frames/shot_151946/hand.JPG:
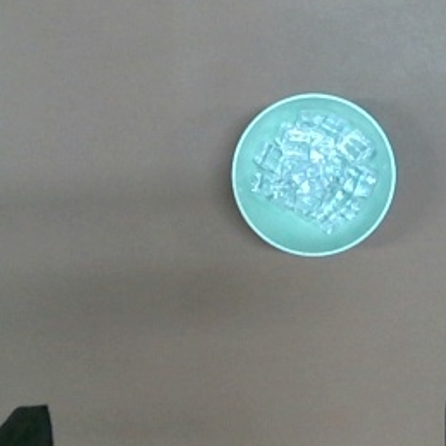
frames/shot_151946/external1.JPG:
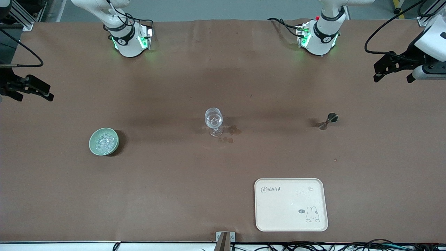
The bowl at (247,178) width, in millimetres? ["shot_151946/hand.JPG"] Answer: 138 mm.
